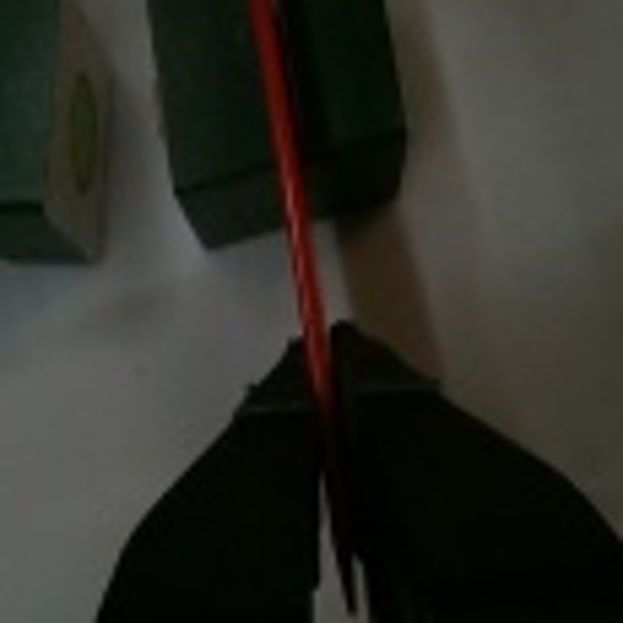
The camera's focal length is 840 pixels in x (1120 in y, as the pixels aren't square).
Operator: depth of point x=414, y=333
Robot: Approximately 6.8 inches
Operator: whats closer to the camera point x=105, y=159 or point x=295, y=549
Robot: Point x=295, y=549
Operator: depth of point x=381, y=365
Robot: Approximately 4.8 inches
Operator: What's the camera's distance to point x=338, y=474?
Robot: Approximately 4.8 inches
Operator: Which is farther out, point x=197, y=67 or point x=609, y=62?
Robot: Point x=609, y=62
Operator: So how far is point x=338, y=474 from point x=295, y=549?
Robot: Approximately 1.5 inches
